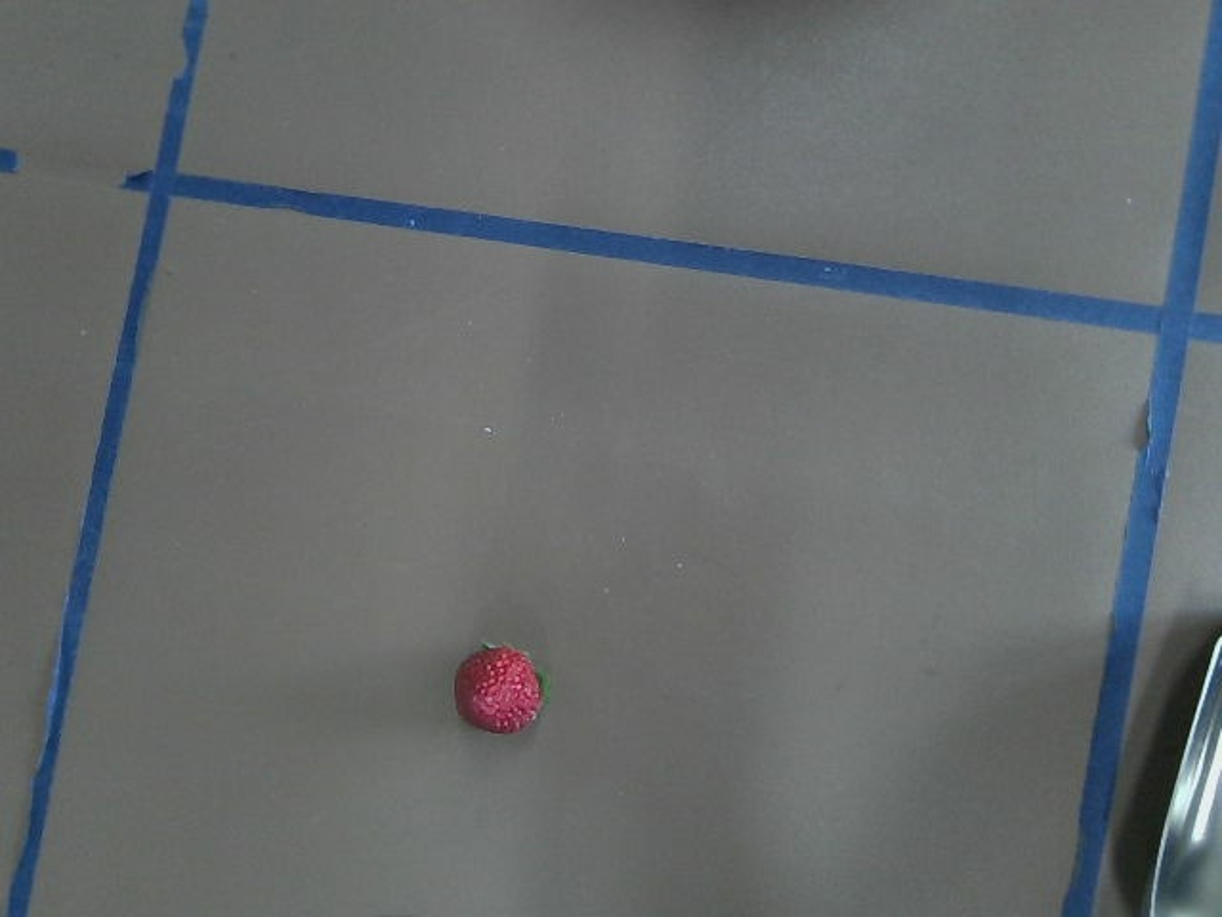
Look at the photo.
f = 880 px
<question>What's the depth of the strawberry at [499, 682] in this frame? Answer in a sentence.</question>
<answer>Relative to the camera, the strawberry at [499, 682] sits at a depth of 314 mm.</answer>
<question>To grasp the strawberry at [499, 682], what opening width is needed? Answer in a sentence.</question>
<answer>The true width of the strawberry at [499, 682] is 33 mm.</answer>
